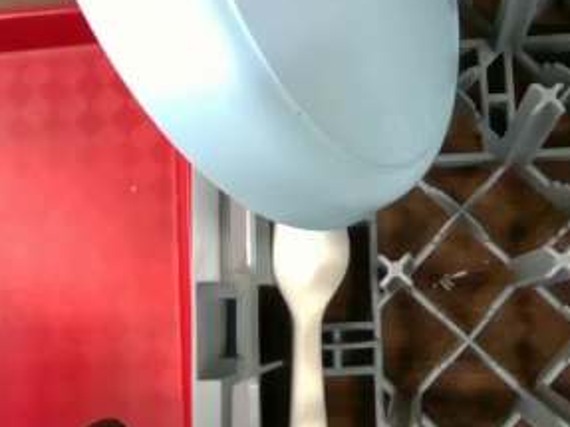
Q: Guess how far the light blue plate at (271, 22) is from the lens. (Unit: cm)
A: 14.7 cm
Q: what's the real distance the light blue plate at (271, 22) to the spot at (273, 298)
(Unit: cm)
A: 13.3 cm
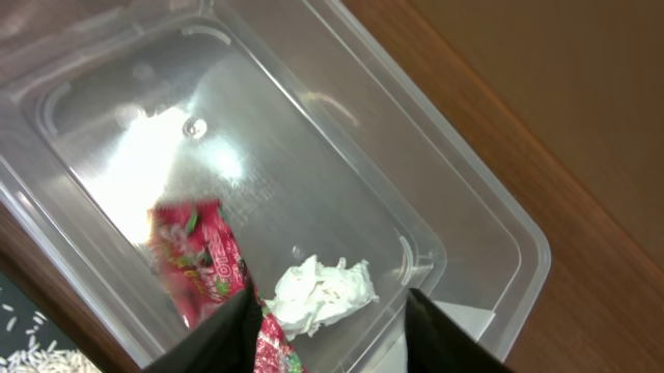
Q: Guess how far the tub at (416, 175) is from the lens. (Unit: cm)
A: 24.2 cm
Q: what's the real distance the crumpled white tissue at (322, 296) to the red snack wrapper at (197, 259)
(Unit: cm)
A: 7.9 cm
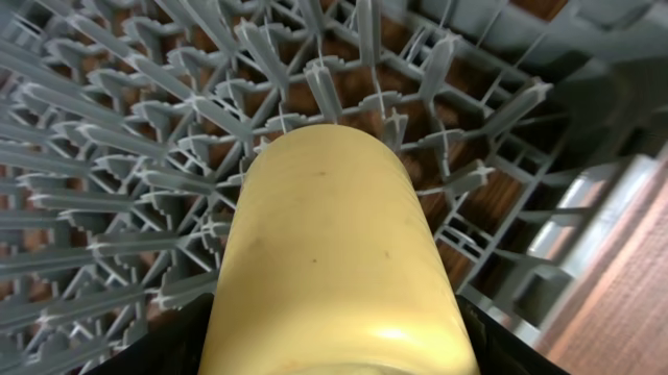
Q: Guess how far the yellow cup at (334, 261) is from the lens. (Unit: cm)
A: 7.2 cm
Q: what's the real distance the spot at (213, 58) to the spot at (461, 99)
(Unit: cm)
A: 20.0 cm
